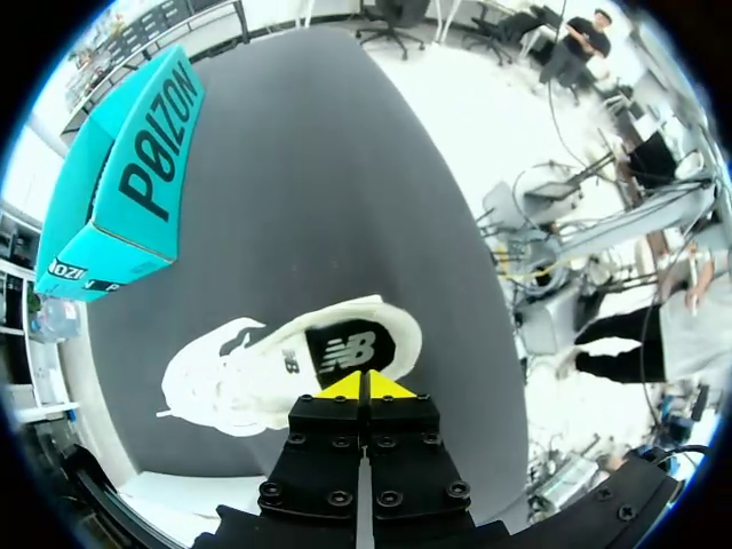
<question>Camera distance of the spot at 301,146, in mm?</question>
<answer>The spot at 301,146 sits about 296 millimetres away.</answer>
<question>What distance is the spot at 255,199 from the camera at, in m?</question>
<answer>0.277 metres or so.</answer>
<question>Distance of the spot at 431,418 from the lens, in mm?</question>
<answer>77 millimetres, roughly.</answer>
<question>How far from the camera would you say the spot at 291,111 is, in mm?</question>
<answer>Looks like 307 millimetres.</answer>
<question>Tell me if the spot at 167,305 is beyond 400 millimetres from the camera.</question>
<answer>no</answer>
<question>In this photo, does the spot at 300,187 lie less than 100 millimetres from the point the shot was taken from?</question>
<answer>no</answer>
